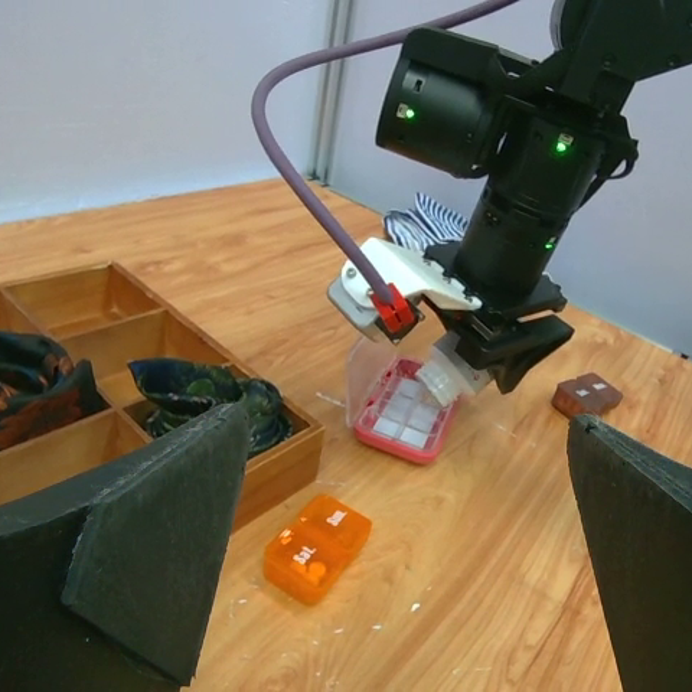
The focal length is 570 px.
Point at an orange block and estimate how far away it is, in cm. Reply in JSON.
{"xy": [307, 555], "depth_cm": 31.0}
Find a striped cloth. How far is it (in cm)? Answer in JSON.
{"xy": [430, 224], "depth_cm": 74.9}
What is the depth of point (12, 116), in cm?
56.7
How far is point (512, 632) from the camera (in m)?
0.322
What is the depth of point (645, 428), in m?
0.522
